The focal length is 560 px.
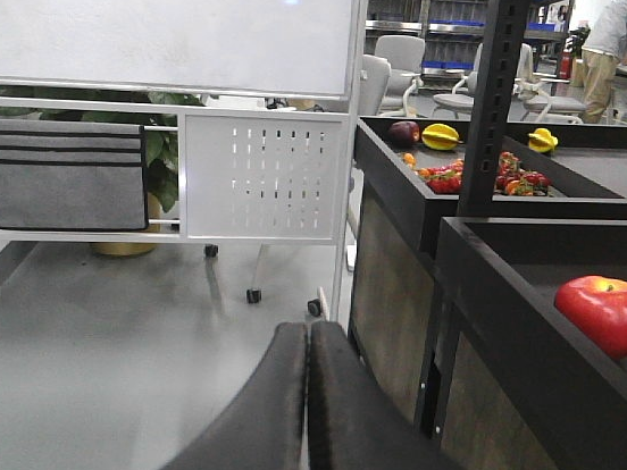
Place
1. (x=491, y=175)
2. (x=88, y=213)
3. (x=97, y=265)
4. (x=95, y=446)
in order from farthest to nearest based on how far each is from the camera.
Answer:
(x=97, y=265), (x=88, y=213), (x=95, y=446), (x=491, y=175)

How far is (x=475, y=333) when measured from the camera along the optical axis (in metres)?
0.85

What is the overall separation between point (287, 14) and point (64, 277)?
55.02 inches

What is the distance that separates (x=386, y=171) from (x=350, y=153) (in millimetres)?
326

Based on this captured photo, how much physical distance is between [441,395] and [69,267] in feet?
5.78

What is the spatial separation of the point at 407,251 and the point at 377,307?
0.28 meters

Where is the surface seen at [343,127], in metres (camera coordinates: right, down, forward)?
(0.080, -0.289, 1.506)

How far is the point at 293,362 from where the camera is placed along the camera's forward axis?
97 mm

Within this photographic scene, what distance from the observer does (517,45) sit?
814 mm

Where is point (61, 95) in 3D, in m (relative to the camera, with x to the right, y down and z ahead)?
(-0.698, -0.387, 1.556)

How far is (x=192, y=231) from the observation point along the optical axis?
1.58 meters

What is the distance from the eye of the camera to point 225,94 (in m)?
1.44

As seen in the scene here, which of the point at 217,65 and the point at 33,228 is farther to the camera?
the point at 33,228

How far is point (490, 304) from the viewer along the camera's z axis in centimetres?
71.6

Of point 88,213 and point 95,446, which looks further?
point 88,213

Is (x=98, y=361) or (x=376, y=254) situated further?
(x=98, y=361)

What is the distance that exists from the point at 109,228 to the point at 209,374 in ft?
1.70

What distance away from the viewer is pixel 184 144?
4.868 feet

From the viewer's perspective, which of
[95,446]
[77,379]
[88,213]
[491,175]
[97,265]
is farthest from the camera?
[97,265]

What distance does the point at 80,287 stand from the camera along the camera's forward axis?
83.36 inches

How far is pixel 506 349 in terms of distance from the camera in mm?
675

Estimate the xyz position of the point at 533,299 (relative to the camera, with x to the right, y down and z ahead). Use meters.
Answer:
(0.243, 0.071, 0.630)

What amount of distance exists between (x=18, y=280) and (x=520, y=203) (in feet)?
6.17
